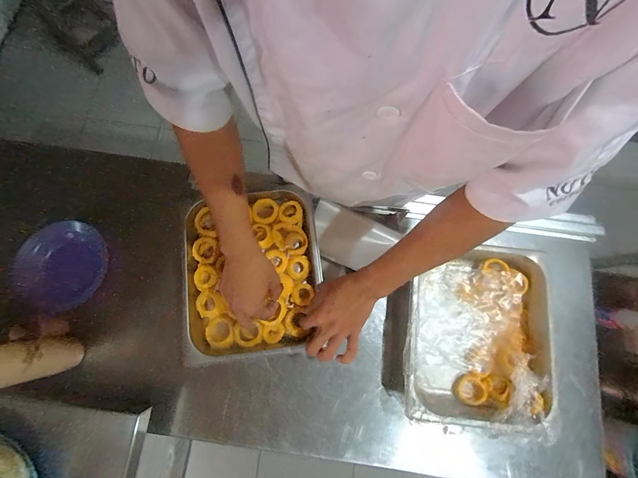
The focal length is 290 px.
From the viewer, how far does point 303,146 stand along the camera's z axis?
36.1 cm

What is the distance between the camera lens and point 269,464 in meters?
1.237

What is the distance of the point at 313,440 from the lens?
0.537 m

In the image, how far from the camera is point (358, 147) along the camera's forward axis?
12.97 inches

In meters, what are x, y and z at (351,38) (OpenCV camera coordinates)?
(0.021, -0.126, 0.182)

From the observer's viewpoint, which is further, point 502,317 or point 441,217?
point 502,317

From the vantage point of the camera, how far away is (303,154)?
1.245 feet

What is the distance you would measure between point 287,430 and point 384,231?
42.7 cm

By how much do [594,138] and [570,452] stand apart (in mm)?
611

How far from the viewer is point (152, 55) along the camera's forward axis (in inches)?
12.21

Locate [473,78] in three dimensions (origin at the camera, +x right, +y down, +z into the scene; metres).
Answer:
(0.113, -0.118, 0.212)

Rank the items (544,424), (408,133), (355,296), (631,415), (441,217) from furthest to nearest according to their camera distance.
(631,415) → (544,424) → (355,296) → (441,217) → (408,133)

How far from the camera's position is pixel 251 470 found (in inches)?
49.19

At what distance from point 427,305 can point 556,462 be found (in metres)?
0.348

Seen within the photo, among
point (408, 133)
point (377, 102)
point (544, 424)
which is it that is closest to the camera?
point (377, 102)

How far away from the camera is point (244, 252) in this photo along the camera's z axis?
447mm

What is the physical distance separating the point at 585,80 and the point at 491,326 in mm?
495

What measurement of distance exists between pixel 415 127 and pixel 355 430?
0.545m

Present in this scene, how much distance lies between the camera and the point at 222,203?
1.370ft

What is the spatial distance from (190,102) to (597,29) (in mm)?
363

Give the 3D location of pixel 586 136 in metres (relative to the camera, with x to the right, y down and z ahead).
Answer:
(0.204, -0.079, 0.222)

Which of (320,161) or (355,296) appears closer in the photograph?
(320,161)

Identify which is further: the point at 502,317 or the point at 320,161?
the point at 502,317
